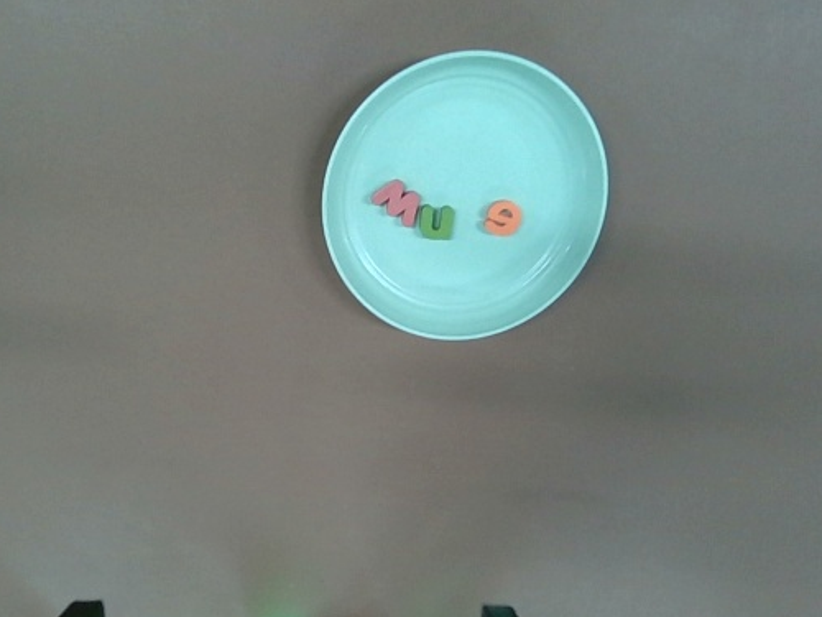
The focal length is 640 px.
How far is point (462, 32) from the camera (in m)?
0.42
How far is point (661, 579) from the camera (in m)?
0.63
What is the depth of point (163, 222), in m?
0.48
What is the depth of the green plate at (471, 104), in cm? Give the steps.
Physical span ≈ 19.8 cm
Opposite edges: (464, 51), (464, 339)
Span in pixels = 339 - 51 = 288 px
Depth = focal length * physical span / span in pixels = 640 * 19.8 / 288 = 44.0 cm
